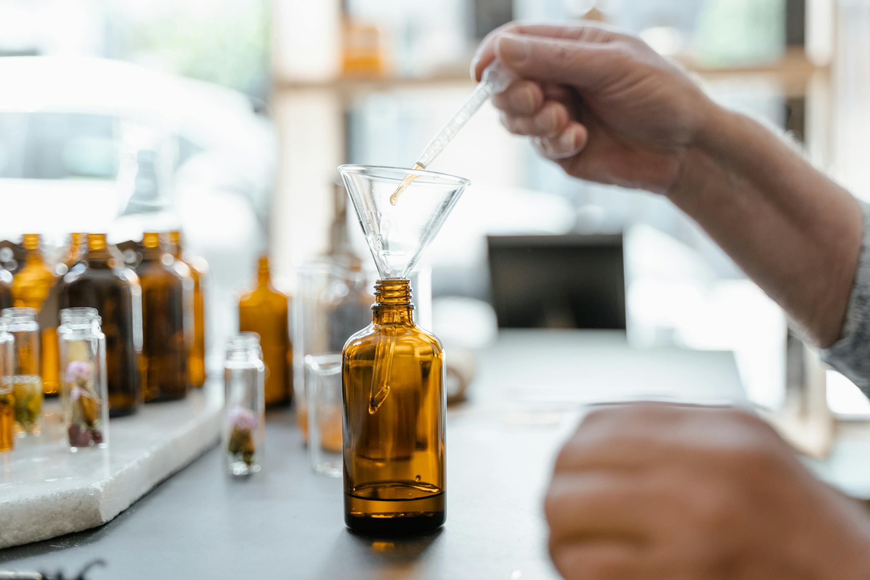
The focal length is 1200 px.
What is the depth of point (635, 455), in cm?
37.8
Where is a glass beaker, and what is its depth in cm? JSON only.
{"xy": [326, 319], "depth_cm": 64.6}
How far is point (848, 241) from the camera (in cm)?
62.8
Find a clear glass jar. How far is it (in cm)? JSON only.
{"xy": [84, 377], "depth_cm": 56.5}
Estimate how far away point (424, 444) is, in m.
0.496
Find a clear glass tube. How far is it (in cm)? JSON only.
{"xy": [244, 405], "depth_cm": 58.8}
